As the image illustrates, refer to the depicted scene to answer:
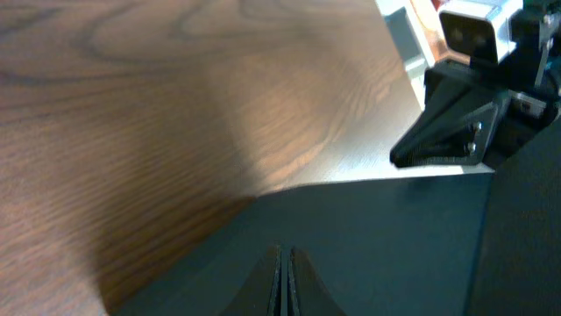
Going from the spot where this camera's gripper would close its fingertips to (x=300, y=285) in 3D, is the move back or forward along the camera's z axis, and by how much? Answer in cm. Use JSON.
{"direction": "back", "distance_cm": 3.0}

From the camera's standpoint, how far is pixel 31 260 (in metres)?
0.222

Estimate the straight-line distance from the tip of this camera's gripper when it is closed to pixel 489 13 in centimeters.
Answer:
19.2

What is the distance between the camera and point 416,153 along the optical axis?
0.224m

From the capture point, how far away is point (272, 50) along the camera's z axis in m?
0.471

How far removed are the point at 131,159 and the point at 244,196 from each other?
14.2 centimetres

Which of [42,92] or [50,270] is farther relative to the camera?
[42,92]

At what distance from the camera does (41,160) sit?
0.784 feet

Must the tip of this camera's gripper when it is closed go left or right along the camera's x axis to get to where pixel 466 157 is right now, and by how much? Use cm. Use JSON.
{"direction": "right", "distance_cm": 15.0}

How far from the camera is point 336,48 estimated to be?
61.2cm

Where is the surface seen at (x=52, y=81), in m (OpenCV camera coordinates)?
(-0.210, -0.070, 0.256)

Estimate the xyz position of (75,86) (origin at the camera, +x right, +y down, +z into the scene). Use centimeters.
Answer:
(-19.7, -6.8, 26.8)

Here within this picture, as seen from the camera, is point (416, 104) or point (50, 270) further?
point (416, 104)

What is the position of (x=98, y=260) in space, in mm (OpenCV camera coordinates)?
(-164, 90, 250)

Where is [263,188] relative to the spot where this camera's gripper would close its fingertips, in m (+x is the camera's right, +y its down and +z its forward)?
(-0.026, 0.007, 0.298)

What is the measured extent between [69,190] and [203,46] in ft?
0.776

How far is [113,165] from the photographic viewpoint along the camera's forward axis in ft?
0.901

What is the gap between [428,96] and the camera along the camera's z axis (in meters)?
0.255

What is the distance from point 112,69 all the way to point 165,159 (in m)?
0.106

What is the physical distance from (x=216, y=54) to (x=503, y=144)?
341 mm

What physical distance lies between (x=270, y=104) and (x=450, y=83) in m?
0.263

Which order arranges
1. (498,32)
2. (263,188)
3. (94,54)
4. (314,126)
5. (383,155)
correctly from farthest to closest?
(383,155)
(314,126)
(263,188)
(94,54)
(498,32)

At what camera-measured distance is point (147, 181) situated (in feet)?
0.962

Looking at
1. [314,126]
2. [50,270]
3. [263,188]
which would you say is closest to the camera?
[50,270]

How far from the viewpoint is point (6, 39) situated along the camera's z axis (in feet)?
0.794

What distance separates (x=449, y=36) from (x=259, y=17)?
0.334 meters
